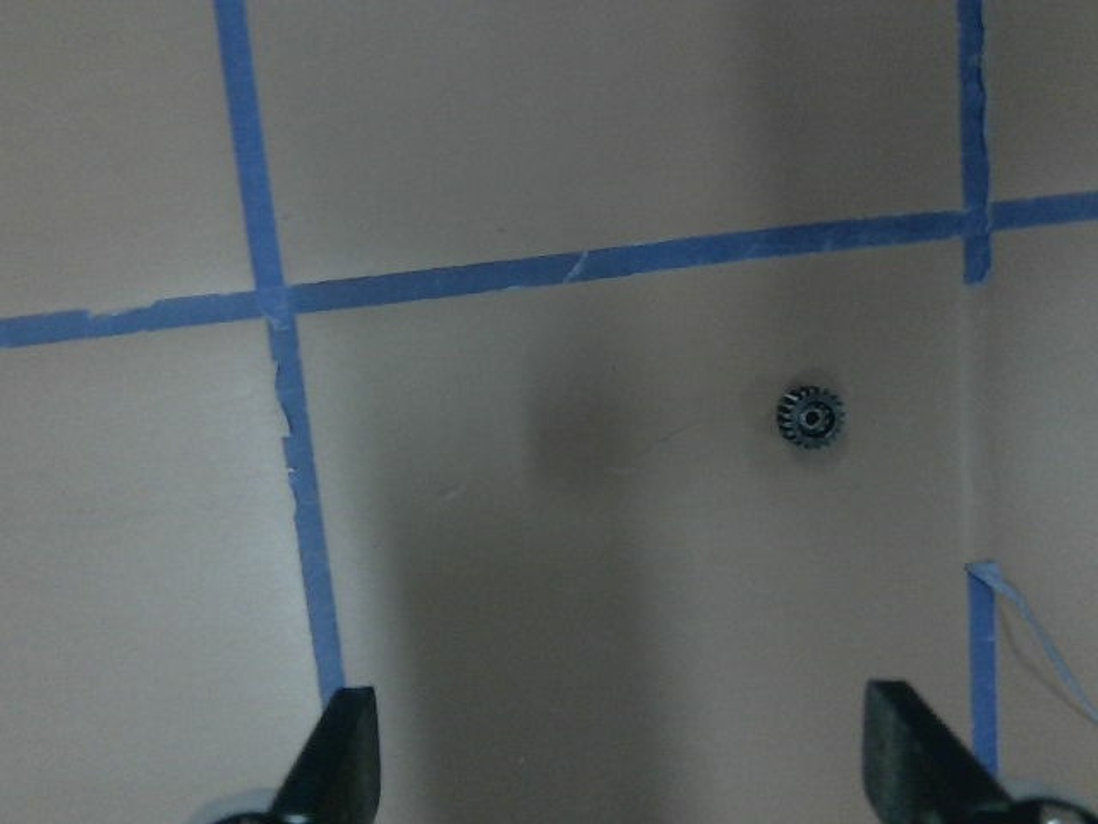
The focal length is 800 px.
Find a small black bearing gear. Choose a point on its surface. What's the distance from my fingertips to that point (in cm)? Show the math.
Where the fingertips would meet: pixel (615, 700), depth ≈ 16.0 cm
Small black bearing gear: pixel (810, 411), depth ≈ 28.0 cm
Forward = object depth - fingertip depth = 28.0 - 16.0 = 12.0 cm
Right of the fingertips ≈ 7.8 cm
Down from the fingertips ≈ -5.9 cm
Straight-line distance = √(forward² + right² + down²) = √(12.0² + 7.8² + (-5.9)²) = 15.5 cm
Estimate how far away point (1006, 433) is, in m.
0.286
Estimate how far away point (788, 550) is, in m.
0.290
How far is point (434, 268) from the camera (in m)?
0.272
